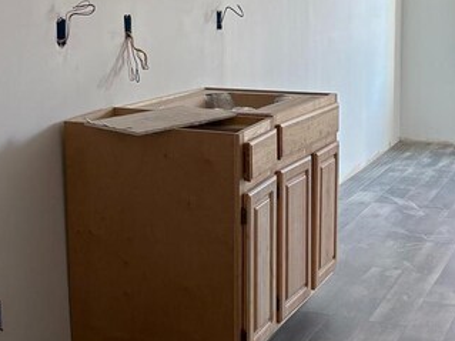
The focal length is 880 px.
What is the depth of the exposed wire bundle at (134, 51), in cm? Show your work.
Opposite edges: (123, 16), (141, 77)
True span ≈ 24.9 cm
Span in pixels = √((141 − 123)² + (77 − 16)²) = 64 px
Distance = focal length × true span ÷ span in pixels = 880 × 24.9 ÷ 64 = 342.4 cm
